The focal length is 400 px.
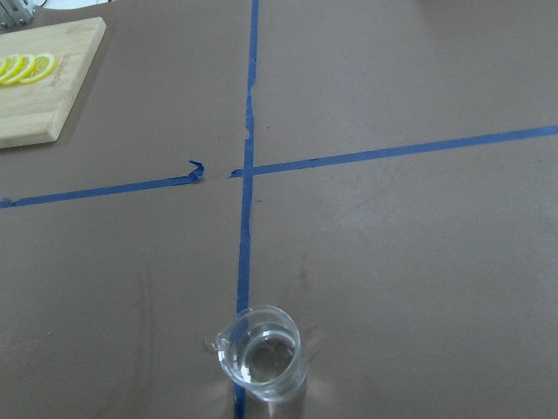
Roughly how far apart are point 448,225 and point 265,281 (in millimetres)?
158

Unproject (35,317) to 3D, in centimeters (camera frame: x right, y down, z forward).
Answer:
(-21.4, 9.5, 35.1)

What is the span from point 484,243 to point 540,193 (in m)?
0.07

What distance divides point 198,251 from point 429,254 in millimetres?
196

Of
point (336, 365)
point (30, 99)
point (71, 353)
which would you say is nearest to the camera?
point (336, 365)

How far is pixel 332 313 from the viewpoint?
1.012 feet

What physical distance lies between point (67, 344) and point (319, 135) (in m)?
0.30

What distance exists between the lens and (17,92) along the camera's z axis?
52.5 centimetres

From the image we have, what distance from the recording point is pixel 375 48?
1.568ft

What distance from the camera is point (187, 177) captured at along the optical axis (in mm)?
413

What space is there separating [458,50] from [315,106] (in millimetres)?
175

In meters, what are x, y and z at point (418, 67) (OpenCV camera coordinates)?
(0.154, -0.156, 0.447)

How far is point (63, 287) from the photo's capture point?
364mm

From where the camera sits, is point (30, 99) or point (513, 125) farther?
point (30, 99)

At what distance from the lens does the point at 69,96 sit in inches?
20.07

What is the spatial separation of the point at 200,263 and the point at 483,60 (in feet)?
1.20

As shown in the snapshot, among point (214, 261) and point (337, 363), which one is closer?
point (337, 363)

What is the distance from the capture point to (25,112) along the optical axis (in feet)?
1.63

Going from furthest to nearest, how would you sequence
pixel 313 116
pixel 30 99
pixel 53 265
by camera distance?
pixel 30 99, pixel 313 116, pixel 53 265

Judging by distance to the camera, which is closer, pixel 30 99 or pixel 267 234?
pixel 267 234

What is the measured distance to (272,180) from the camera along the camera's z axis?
392 millimetres

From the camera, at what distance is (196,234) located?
0.37m

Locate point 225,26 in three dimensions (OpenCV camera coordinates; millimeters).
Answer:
(-76, -252, 561)
